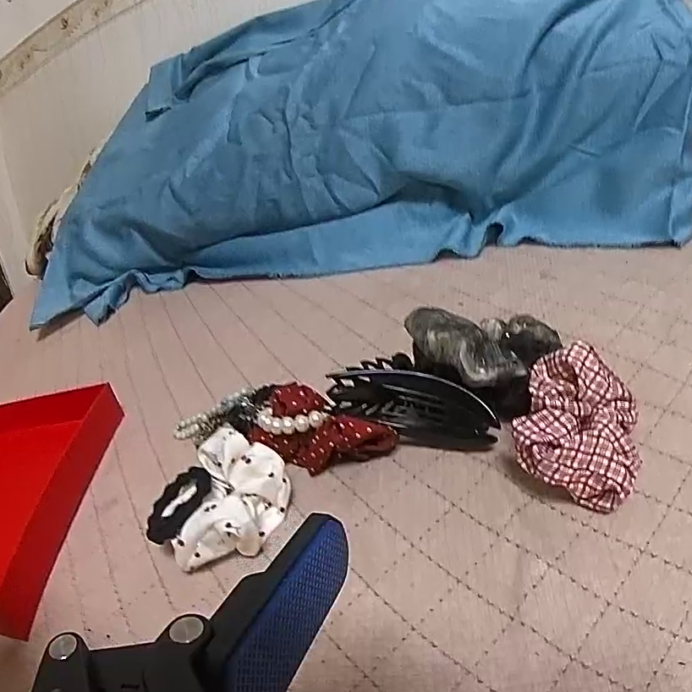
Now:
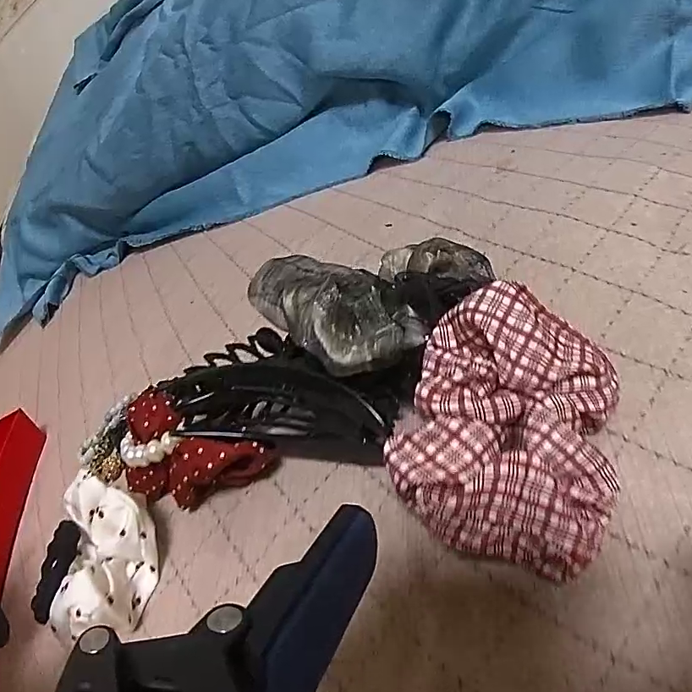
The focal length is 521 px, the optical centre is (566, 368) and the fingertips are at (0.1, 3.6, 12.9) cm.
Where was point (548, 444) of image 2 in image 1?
[607, 430]
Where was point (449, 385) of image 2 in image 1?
[555, 392]
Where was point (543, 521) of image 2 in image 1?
[607, 466]
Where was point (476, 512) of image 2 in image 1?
[567, 461]
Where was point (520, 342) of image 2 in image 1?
[592, 376]
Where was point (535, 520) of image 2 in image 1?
[600, 467]
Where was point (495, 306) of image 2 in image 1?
[579, 354]
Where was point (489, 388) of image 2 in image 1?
[572, 398]
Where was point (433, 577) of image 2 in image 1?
[525, 511]
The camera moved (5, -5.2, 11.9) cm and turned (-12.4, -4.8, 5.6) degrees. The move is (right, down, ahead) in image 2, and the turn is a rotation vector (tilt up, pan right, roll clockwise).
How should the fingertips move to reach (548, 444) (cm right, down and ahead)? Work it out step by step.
In image 1: (607, 430)
Lens distortion: small
With the camera's turn undone = (607, 430) rotated by (12.4, 4.8, -5.6) degrees = (652, 310)
Disparity in y = 310 - 444 = -134 px
Pixels from centre = 310 - 368 = -58 px
Depth = (focal length * move down - pixels from centre * move ahead) / disparity = (521 * (-5.2) - (-58) * 11.9) / (-134) = (-2709.2 - (-690.2)) / (-134) = -2019 / (-134) = 15.1 cm
Right of the camera = (x - centre x) * depth / focal length = (548 - 566) * 15.1 / 521 = -0.5 cm
Down from the camera = (y - centre y) * depth / focal length = (444 - 368) * 15.1 / 521 = 2.2 cm
From the fingertips = (right, down, depth) - fingertips = (-0.5, 2.2, 15.1) - (0.1, 3.6, 12.9) = (-0.6, -1.4, 2.2) cm
Between the fingers? no
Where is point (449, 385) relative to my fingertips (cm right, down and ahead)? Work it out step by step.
In image 1: (555, 392)
Lens distortion: small
With the camera's turn undone = (555, 392) rotated by (12.4, 4.8, -5.6) degrees = (596, 277)
Disparity in x = 596 - 449 = 147 px
Pixels from centre = 596 - 566 = 30 px
Depth = (focal length * move right - pixels from centre * move ahead) / disparity = (521 * 5 - 30 * 11.9) / 147 = (2605 - 357) / 147 = 2248 / 147 = 15.3 cm
Right of the camera = (x - centre x) * depth / focal length = (449 - 566) * 15.3 / 521 = -3.4 cm
Down from the camera = (y - centre y) * depth / focal length = (385 - 368) * 15.3 / 521 = 0.5 cm
From the fingertips = (right, down, depth) - fingertips = (-3.4, 0.5, 15.3) - (0.1, 3.6, 12.9) = (-3.5, -3.1, 2.4) cm
Between the fingers? no
